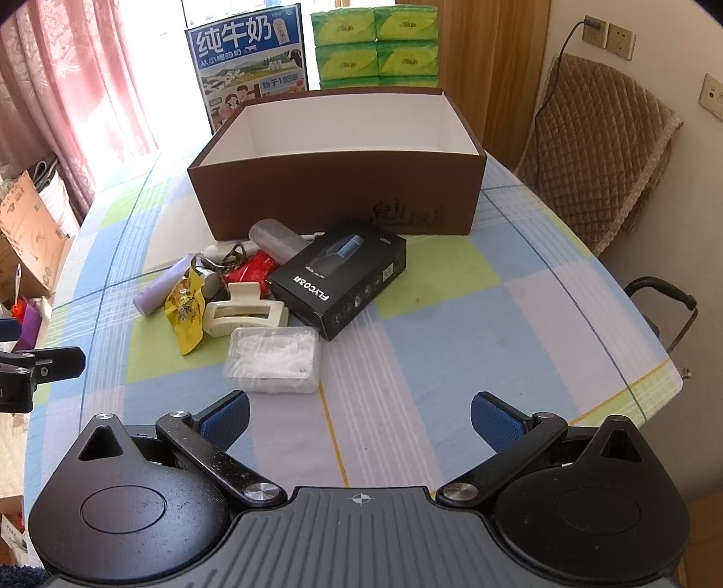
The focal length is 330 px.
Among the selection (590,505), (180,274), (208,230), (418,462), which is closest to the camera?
(590,505)

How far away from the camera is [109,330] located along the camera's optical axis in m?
0.35

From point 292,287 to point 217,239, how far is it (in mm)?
190

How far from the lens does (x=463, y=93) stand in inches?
30.78

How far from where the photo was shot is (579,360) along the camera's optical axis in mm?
297

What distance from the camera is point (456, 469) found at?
0.25 meters

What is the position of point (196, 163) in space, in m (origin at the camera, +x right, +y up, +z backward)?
(-0.202, 0.184, -0.352)

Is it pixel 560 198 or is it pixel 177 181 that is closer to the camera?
pixel 177 181

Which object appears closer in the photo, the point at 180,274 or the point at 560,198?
the point at 180,274

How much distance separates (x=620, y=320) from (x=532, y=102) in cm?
91.5

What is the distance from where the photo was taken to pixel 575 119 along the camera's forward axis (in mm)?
674

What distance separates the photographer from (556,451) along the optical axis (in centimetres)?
7.4

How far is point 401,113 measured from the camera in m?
0.50

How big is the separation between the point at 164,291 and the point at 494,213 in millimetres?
456

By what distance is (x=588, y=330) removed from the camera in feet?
1.04

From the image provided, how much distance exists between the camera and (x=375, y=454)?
26.2 centimetres

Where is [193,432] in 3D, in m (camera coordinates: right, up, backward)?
(-0.044, -0.031, -0.077)

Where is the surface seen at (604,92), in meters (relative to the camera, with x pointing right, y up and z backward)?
(0.616, 0.555, -0.543)

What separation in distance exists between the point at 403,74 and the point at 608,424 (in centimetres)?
76.7

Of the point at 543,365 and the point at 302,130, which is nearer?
the point at 543,365

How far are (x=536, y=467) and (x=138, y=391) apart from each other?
37.2 centimetres

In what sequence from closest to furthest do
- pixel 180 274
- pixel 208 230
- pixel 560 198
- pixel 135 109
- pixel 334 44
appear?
pixel 180 274 → pixel 208 230 → pixel 334 44 → pixel 560 198 → pixel 135 109

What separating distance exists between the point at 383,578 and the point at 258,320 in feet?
0.99
